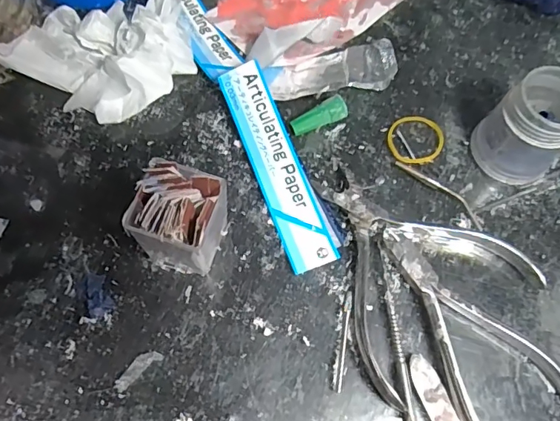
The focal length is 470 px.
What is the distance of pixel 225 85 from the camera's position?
260 mm

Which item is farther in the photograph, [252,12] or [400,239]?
[252,12]

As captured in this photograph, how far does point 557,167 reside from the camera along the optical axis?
0.892ft

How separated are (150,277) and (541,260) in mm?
204

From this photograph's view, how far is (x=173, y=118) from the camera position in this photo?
27.4 centimetres

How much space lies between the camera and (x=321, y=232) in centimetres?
24.6

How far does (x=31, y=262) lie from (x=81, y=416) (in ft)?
0.260

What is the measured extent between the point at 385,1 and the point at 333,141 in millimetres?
113

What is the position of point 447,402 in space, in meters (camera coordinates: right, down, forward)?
(0.076, 0.087, 0.216)

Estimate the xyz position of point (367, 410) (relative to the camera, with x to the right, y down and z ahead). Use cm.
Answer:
(4.0, 9.2, 21.9)

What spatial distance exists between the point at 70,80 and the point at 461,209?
0.755ft

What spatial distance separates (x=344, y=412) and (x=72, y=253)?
153 millimetres

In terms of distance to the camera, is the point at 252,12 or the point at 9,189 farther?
the point at 252,12

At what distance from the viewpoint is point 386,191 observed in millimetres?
261

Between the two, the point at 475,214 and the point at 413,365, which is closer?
the point at 413,365

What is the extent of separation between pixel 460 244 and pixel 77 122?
221mm

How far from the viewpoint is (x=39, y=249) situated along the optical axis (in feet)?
0.786

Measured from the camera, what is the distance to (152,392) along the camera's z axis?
21.7 centimetres

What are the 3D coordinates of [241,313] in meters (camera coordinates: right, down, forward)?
(-0.019, 0.051, 0.232)

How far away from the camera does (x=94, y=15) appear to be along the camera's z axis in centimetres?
27.2

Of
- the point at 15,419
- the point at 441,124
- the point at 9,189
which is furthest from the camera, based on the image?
the point at 441,124

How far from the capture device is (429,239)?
250 mm

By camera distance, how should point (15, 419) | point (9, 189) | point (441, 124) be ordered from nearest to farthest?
1. point (15, 419)
2. point (9, 189)
3. point (441, 124)
